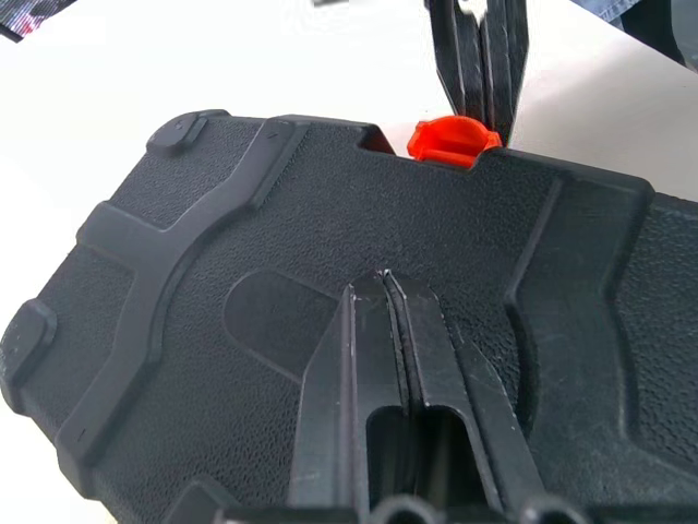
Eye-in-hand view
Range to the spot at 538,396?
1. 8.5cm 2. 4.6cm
1

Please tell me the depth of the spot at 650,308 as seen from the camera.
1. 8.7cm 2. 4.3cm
1

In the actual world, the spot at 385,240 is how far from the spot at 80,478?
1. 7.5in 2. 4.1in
2

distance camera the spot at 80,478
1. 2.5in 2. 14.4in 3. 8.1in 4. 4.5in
4

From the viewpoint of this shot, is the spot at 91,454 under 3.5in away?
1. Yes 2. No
2

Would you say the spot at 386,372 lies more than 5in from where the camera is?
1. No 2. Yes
1

